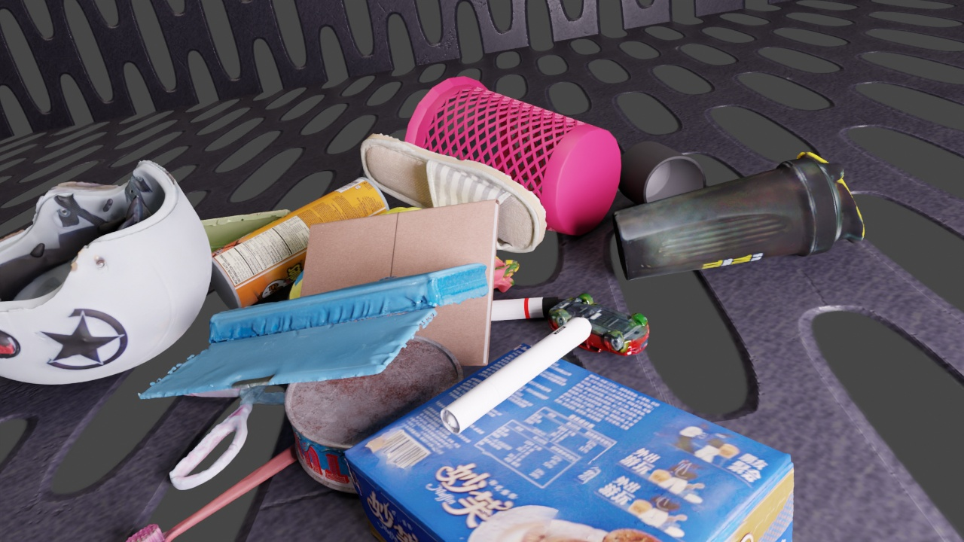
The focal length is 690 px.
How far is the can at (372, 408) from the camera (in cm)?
51.4
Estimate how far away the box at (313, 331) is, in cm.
53.4
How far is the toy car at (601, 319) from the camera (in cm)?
58.9
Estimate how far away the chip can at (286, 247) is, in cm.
82.9
